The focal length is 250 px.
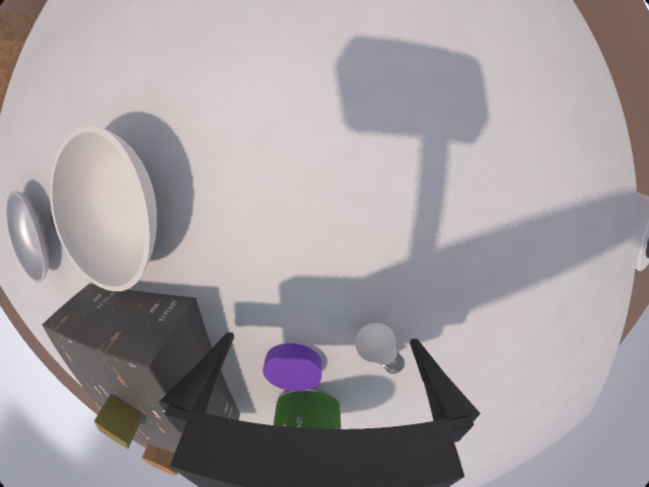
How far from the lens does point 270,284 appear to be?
5.35 inches

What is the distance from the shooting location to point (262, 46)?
0.089 meters

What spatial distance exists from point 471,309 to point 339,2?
19.5 cm

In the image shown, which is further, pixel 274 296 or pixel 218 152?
pixel 274 296

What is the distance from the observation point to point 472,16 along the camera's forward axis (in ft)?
0.253

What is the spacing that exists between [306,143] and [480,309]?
0.152 m

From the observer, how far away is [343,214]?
0.121 metres

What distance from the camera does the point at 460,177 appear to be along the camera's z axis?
0.113 meters

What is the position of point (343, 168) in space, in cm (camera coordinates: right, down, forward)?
(0.9, -3.5, 11.2)

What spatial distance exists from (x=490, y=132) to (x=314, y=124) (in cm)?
9.2

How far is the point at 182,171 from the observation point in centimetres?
11.1

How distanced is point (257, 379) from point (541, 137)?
0.259 m

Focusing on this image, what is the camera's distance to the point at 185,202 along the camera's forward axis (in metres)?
0.118

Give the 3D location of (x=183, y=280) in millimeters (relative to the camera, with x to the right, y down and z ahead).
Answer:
(-87, 23, 136)

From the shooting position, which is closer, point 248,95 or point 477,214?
point 248,95

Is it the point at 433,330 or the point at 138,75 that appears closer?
the point at 138,75

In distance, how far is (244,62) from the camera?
0.092 metres
